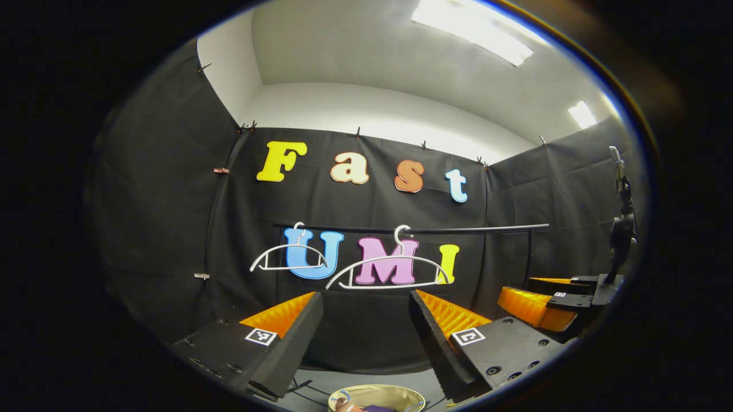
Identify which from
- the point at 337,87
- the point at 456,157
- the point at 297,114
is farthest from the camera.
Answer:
the point at 337,87

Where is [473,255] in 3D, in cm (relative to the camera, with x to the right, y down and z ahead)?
(72.3, 35.7, 105.1)

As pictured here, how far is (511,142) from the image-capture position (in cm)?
183.8

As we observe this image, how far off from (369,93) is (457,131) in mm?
1151

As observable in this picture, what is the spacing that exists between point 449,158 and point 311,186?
1.00 metres

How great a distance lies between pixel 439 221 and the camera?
1.07 metres

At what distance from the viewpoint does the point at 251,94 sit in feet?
4.82

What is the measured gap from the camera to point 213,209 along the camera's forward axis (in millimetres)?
808

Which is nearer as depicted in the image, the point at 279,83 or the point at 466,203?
the point at 466,203

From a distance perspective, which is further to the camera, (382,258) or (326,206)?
(326,206)

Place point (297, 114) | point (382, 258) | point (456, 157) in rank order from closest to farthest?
point (382, 258), point (456, 157), point (297, 114)

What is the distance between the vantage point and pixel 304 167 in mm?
1016

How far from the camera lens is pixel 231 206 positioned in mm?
867

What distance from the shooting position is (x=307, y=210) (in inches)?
37.40

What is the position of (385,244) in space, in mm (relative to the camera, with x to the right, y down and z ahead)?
(104, 219, 981)

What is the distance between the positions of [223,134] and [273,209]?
0.69 meters

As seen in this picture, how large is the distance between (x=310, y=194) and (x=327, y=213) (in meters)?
0.16

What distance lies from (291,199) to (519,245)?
1.39m

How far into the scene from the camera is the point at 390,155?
1.15m

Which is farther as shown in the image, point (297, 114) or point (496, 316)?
point (297, 114)

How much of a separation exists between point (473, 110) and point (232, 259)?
119.85 inches

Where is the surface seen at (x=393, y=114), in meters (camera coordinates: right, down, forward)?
(0.295, -1.144, 1.710)

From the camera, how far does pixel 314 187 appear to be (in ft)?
3.26
